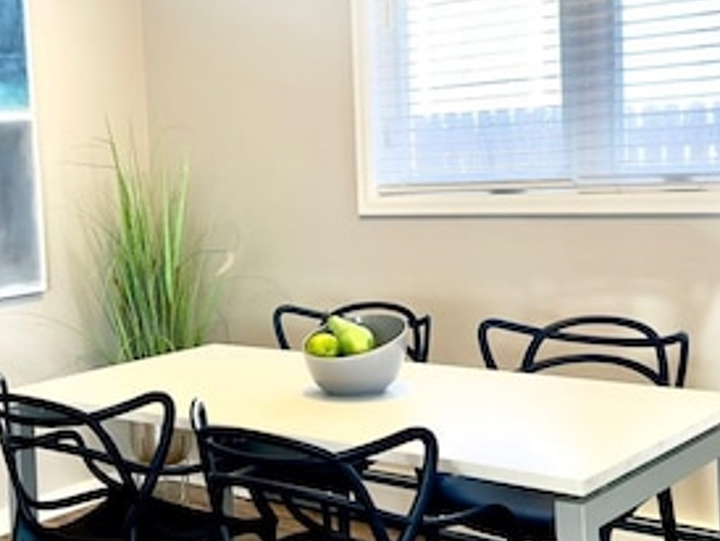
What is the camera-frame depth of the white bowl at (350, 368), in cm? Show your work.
Edge pixels: (304, 355), (406, 355)
Actual size across the view ≈ 21.7 cm
Size in pixels = 406 - 304 = 102 px
Focal length ≈ 1130 px
Distance = focal length × actual size / size in pixels = 1130 × 21.7 / 102 = 240.4 cm
